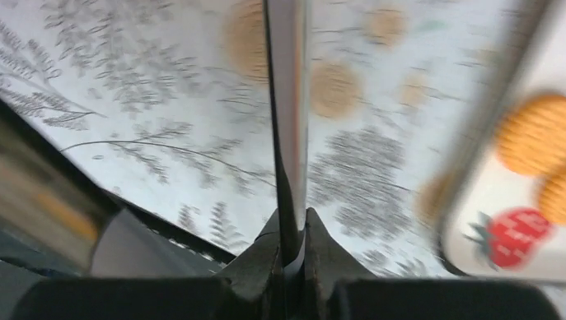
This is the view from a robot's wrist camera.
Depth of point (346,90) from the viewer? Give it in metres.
0.183 m

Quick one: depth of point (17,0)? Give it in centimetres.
15.3 cm

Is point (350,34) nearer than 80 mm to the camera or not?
no

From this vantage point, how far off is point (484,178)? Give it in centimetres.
21.2 cm

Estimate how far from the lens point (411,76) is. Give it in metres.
0.183 m

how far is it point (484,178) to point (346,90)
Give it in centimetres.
10.6 cm

